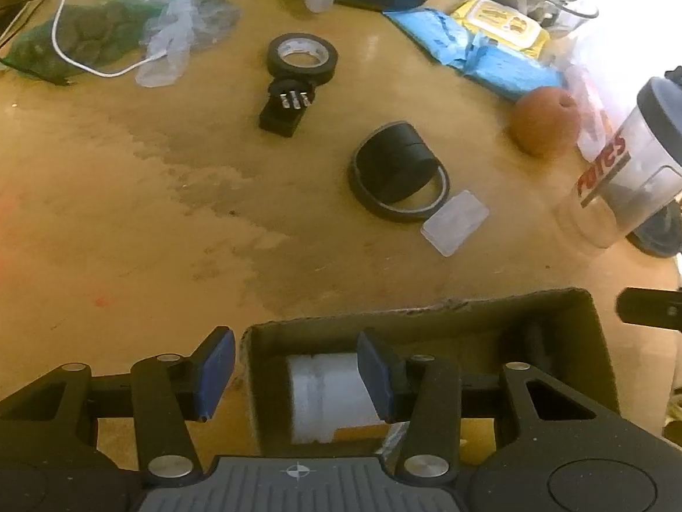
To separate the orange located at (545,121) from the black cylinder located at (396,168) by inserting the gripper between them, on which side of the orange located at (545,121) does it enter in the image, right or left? left
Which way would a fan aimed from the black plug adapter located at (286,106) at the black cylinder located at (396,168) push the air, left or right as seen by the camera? right
